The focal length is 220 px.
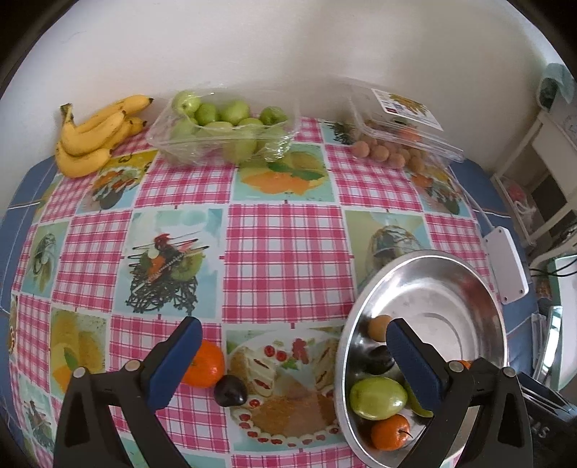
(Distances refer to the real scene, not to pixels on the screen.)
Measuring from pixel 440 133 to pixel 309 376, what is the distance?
345mm

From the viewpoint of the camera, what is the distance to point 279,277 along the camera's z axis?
8.04 inches

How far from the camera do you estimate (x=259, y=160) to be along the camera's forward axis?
0.245 m

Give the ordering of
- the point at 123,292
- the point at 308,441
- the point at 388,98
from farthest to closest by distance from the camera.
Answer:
the point at 388,98 > the point at 123,292 > the point at 308,441

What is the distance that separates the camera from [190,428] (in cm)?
13.3

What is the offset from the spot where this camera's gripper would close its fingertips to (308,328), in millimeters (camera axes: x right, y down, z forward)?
(14, 31, 56)

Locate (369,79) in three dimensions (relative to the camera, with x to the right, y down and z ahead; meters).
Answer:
(0.127, -0.287, 0.266)

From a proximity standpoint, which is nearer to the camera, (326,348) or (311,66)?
(326,348)

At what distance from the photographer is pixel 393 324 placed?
99mm

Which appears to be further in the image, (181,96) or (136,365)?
(181,96)

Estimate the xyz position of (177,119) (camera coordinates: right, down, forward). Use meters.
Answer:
(-0.154, -0.180, 0.228)

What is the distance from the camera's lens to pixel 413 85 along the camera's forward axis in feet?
0.860

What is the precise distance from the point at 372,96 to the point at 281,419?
39.2cm

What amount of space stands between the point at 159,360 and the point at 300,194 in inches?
8.54

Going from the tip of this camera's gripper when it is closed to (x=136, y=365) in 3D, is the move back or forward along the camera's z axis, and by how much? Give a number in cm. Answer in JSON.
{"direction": "back", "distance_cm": 7.0}

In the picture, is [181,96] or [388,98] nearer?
[181,96]

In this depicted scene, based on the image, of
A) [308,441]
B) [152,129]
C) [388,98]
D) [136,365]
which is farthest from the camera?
[388,98]

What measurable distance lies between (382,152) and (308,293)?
0.235m

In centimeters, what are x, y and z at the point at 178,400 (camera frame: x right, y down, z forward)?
(-9.9, 12.8, 14.3)

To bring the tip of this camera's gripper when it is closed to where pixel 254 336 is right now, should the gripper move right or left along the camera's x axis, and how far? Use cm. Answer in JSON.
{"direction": "left", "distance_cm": 3.2}

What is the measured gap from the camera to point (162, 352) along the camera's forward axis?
0.232 ft

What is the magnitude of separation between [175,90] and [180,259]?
29.7 cm

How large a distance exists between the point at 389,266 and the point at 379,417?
0.132 m

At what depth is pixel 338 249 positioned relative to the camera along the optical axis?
0.223 m

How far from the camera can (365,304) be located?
170mm

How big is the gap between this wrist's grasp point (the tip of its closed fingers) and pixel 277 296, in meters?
0.068

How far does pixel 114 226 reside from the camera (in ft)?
0.662
